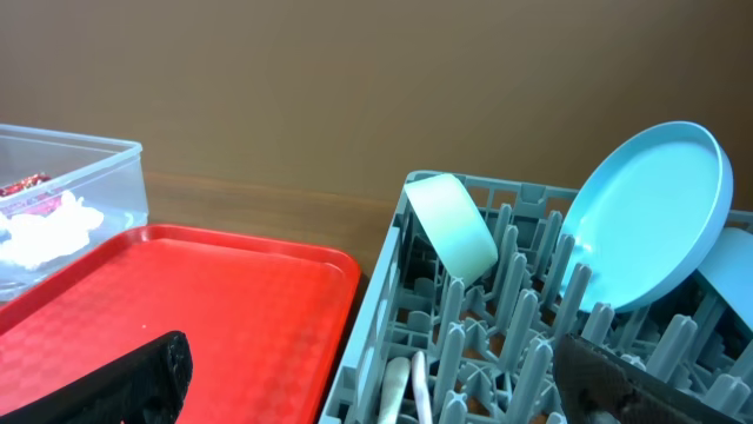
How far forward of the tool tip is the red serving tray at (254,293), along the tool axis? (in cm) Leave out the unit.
25.0

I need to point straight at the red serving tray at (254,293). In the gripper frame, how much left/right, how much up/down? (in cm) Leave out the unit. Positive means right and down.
(-12.4, 17.0)

